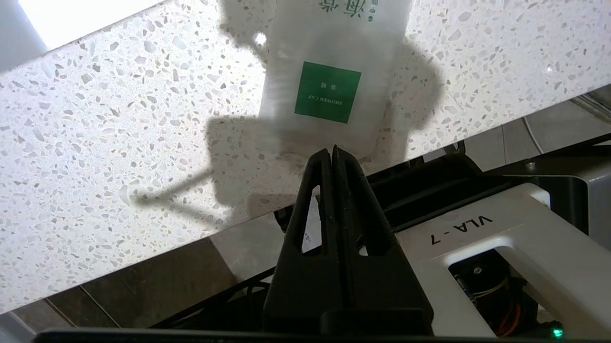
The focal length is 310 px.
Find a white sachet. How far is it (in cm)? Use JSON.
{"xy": [330, 91], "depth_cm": 16.0}
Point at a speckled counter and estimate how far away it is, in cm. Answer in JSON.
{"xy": [120, 143], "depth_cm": 17.3}
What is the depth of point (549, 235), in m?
0.258
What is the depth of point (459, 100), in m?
0.181
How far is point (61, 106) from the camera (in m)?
0.162
